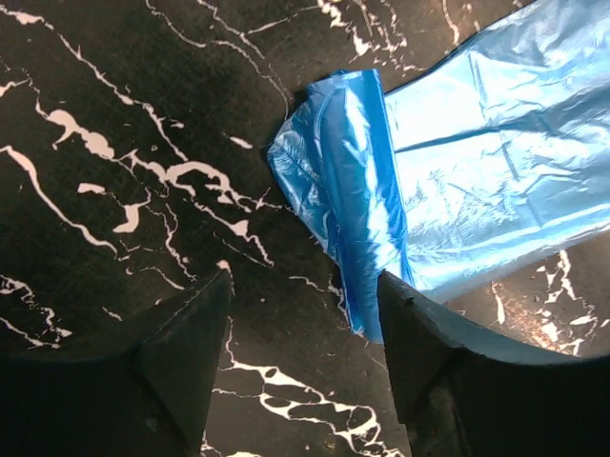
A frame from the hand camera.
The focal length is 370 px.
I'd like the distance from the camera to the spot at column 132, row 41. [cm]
15.0 cm
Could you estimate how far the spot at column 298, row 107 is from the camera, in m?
0.163 m
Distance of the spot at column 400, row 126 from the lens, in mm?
174 mm
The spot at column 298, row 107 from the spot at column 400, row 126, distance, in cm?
4.9 cm
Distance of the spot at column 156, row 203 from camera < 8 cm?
no
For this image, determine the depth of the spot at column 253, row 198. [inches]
6.9 in
